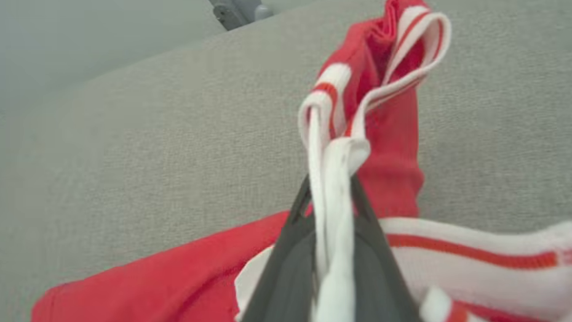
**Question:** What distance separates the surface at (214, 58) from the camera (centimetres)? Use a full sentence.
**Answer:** The camera is separated from the surface at (214, 58) by 32.6 centimetres.

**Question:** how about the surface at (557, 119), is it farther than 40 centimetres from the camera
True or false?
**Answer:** False

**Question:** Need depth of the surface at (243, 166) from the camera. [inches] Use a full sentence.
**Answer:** In camera coordinates, the surface at (243, 166) has a depth of 9.9 inches.

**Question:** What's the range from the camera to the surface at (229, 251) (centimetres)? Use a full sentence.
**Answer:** From the lens, the surface at (229, 251) is about 21.1 centimetres away.

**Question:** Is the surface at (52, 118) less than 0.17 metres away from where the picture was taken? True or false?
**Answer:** False

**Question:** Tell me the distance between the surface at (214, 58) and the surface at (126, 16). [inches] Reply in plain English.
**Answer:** Straight-line distance, the surface at (214, 58) to the surface at (126, 16): 19.1 inches.

